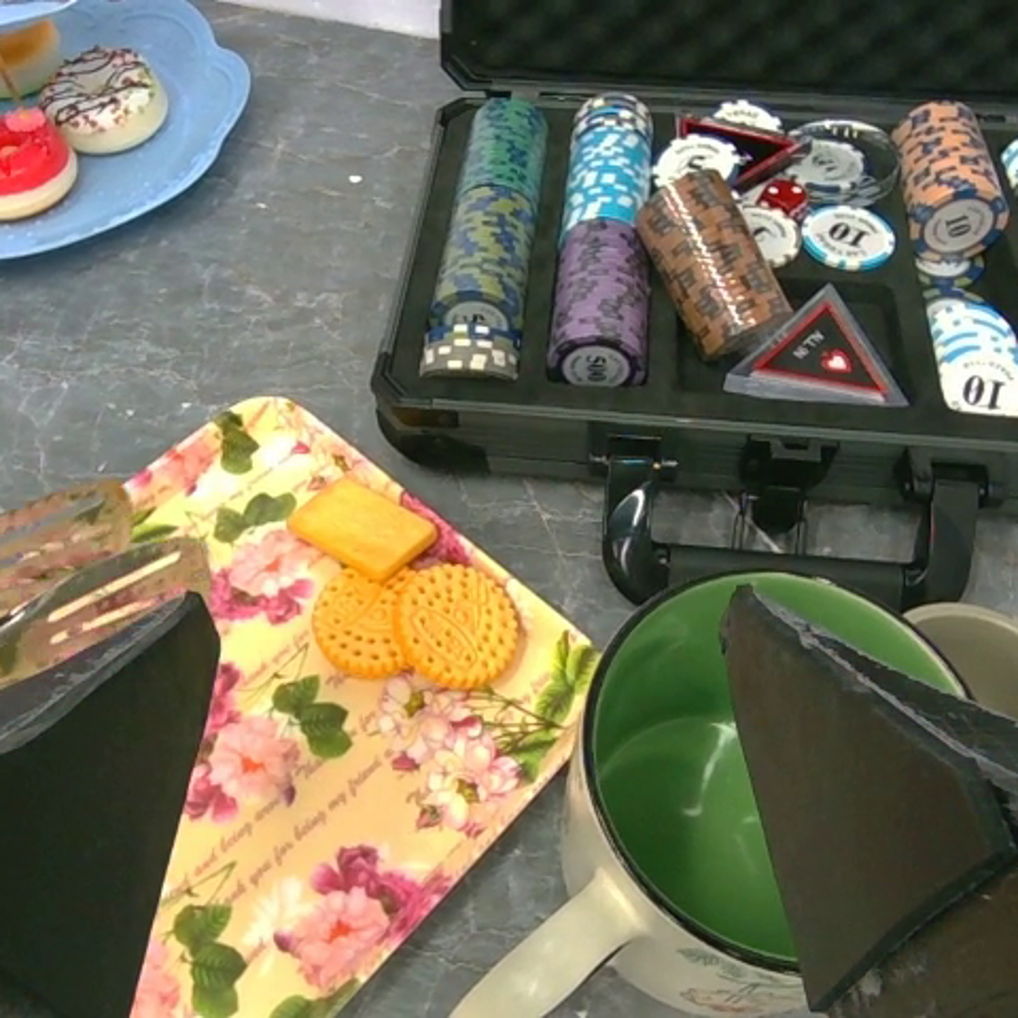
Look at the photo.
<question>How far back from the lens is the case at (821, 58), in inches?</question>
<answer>17.9 in.</answer>
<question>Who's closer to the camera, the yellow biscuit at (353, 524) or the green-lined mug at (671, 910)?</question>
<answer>The green-lined mug.</answer>
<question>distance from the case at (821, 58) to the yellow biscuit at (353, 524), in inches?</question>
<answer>13.1 in.</answer>
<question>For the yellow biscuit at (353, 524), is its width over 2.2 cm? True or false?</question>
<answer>True.</answer>
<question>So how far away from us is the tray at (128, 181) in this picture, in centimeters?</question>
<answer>51.8 cm.</answer>
